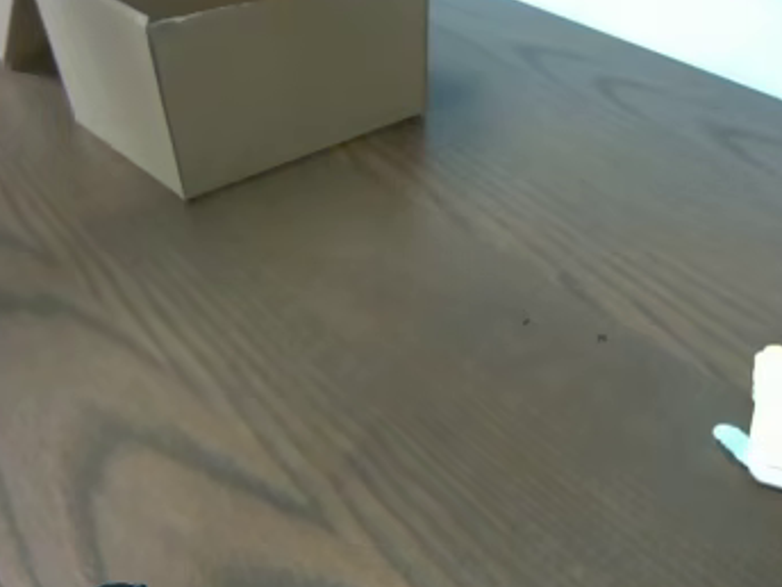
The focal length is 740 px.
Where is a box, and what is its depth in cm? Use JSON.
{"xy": [235, 62], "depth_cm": 39.6}
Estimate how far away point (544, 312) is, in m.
0.376
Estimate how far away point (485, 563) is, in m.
0.268
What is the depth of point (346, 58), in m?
0.450
